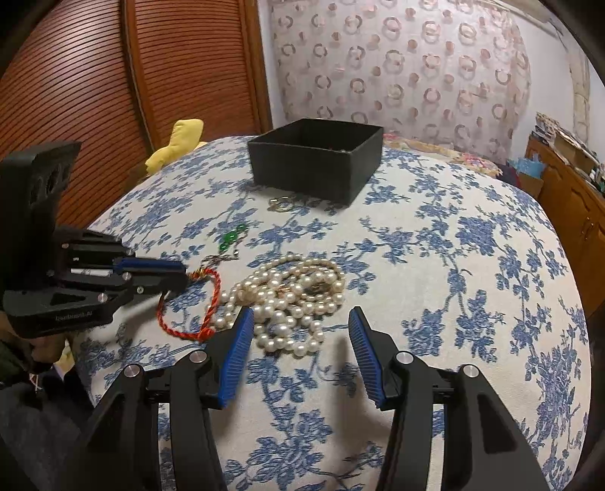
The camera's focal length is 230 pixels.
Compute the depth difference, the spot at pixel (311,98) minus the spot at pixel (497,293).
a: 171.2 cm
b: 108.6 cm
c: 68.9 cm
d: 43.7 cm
a
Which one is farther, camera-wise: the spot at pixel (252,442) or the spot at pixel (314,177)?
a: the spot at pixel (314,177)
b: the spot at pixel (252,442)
a
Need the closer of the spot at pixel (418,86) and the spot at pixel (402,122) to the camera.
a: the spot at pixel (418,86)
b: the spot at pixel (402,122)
a
